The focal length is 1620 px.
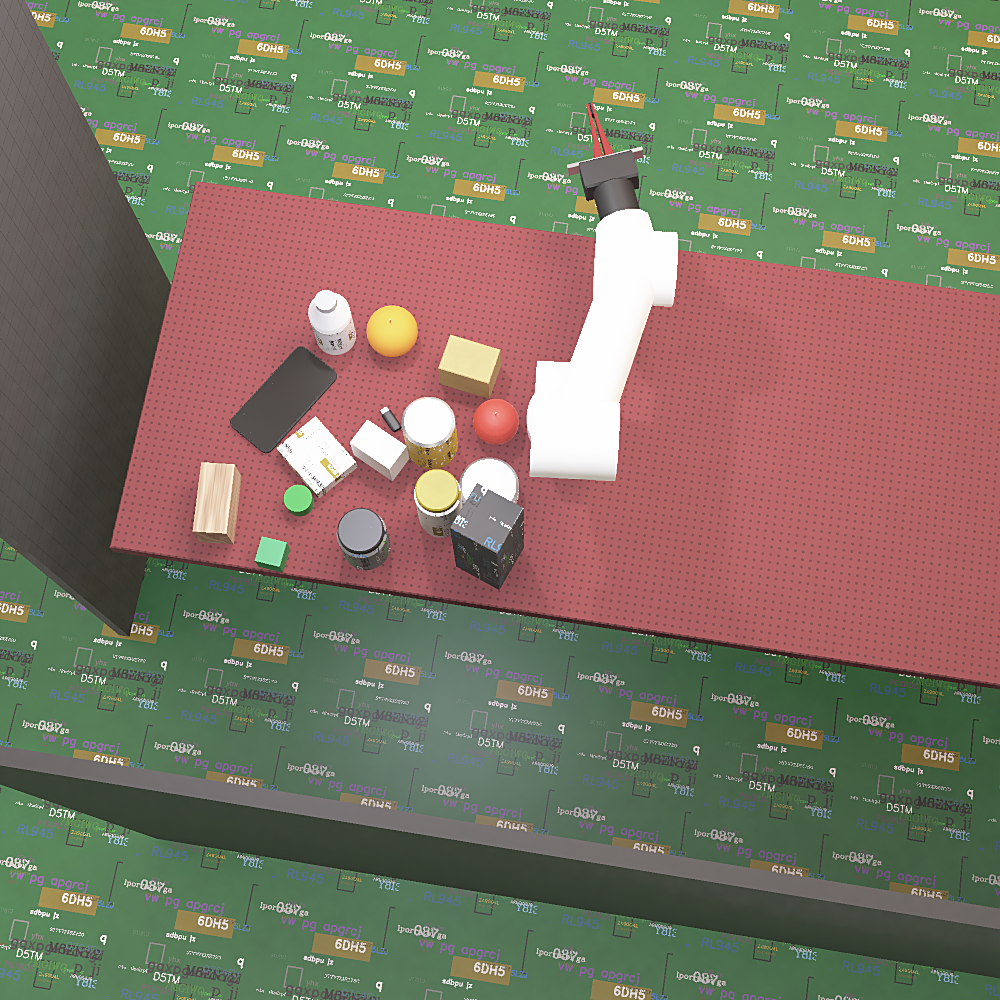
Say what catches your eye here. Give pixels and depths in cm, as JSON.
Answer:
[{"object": "block", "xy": [272, 554], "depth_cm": 225.2}, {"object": "box", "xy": [379, 450], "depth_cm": 226.7}]

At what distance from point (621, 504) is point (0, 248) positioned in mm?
910

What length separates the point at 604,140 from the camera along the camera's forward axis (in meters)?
2.280

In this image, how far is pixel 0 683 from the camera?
2.965 meters

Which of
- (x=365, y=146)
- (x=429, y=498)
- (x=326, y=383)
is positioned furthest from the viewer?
(x=365, y=146)

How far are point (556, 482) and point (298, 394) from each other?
0.396 metres

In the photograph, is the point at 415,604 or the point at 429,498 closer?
the point at 429,498

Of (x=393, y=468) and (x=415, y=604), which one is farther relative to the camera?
(x=415, y=604)

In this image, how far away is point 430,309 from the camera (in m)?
2.390

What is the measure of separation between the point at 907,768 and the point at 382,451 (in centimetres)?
122.9

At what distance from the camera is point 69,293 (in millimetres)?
2381

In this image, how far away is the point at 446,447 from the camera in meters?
2.248

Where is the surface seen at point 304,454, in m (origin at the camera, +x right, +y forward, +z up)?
(-0.279, 2.302, 0.065)

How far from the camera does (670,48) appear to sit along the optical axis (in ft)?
10.867

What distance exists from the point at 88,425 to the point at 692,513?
973 millimetres

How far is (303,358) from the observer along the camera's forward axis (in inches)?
92.99

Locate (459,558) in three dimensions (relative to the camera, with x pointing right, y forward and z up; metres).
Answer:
(-0.056, 2.219, -0.080)

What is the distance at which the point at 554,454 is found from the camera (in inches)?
79.17
